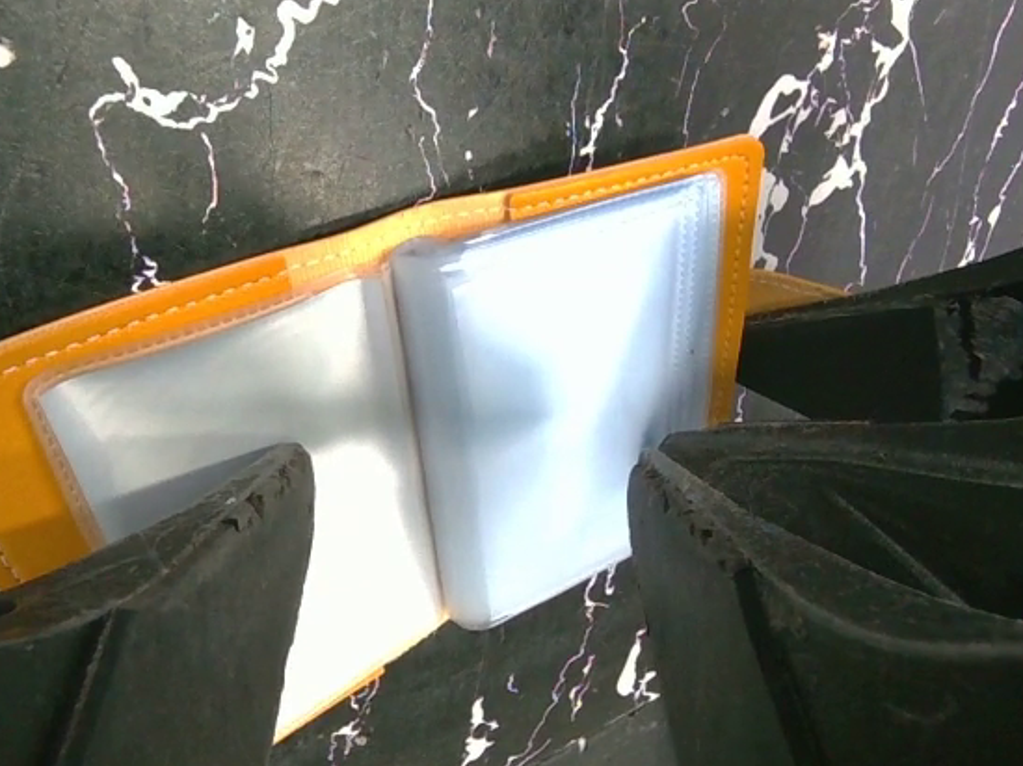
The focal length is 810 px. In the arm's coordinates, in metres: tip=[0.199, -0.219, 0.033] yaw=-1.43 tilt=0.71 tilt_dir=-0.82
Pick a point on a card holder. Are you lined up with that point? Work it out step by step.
Card holder: at (542, 337)
Going straight down, the gripper lands at: (437, 436)
Offset right in the image ≈ 0.023 m
Offset up in the image ≈ 0.017 m
Image right, in the arm's axes = (cos(yaw), sin(yaw)) = (cos(-1.43), sin(-1.43)) = (0.140, -0.990)
Image up, in the arm's axes = (-sin(yaw), cos(yaw)) = (0.990, 0.140)
Move = offset right × image right + offset up × image up = 0.023 × (0.140, -0.990) + 0.017 × (0.990, 0.140) = (0.020, -0.020) m
Target = tip + move = (0.199, -0.219) + (0.020, -0.020) = (0.219, -0.239) m
Length of the move = √(0.020² + (-0.020)²) = 0.028 m
Lined up (within 0.02 m)? 0.028 ≥ 0.02, so no
